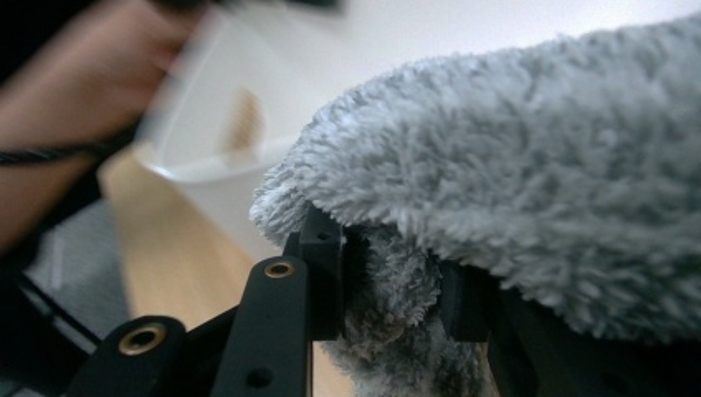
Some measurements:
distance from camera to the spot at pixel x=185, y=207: 35cm
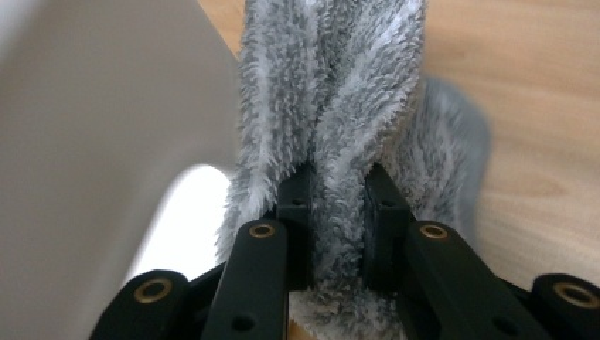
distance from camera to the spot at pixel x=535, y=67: 17cm
